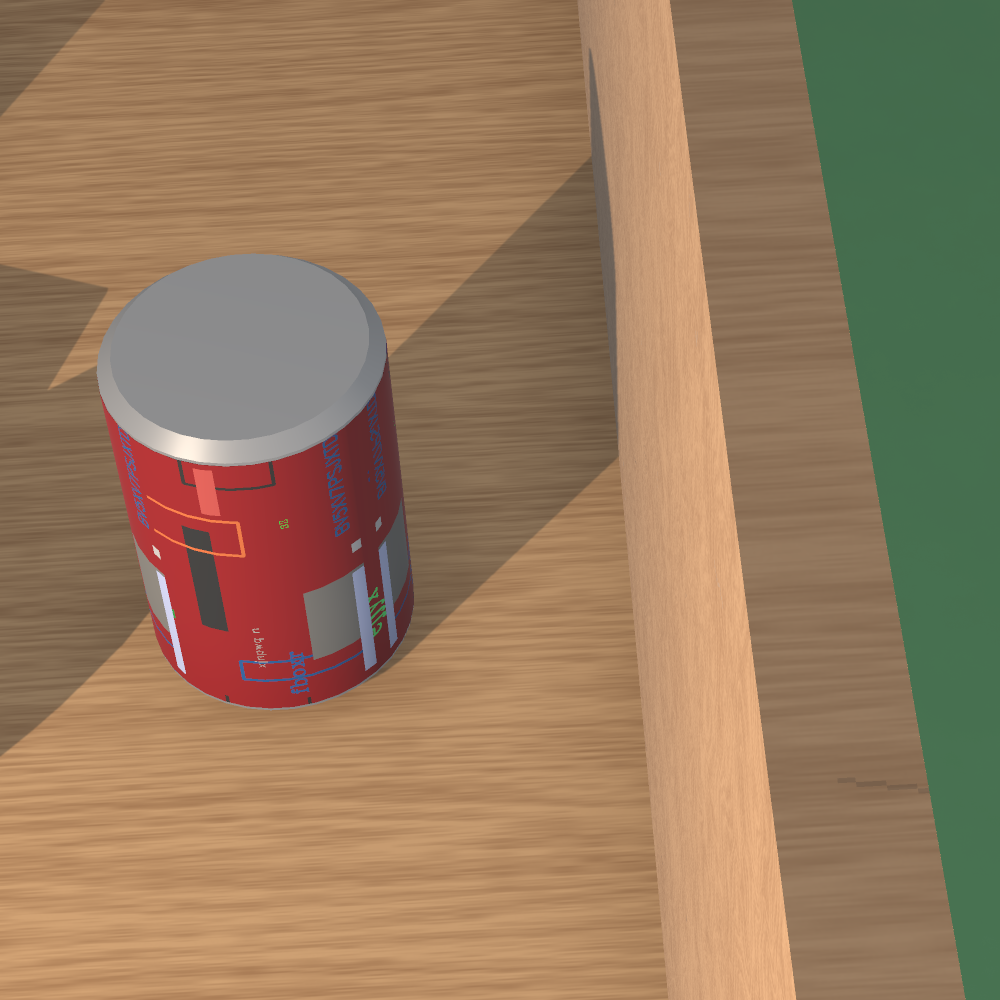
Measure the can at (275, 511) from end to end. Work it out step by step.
Actual size ≈ 12.6 cm
Edge pixels: (217, 258), (320, 702)
Apparent size = √((320 − 217)² + (702 − 258)²) = 456 px
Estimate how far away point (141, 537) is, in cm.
70.7
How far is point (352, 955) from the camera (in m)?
0.691
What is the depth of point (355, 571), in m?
0.708
